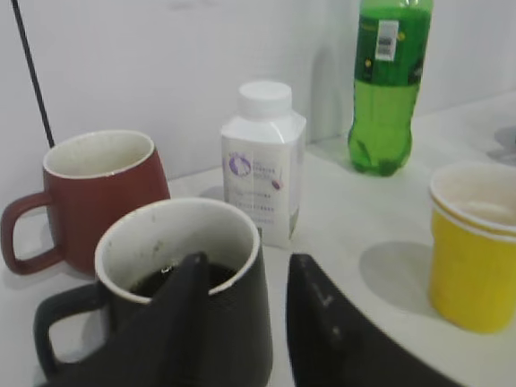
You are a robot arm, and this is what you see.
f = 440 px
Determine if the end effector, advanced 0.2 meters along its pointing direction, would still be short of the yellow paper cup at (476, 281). no
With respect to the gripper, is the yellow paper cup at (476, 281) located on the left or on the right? right
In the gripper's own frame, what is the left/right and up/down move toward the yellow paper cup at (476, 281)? right by 0.130 meters / down by 0.073 meters
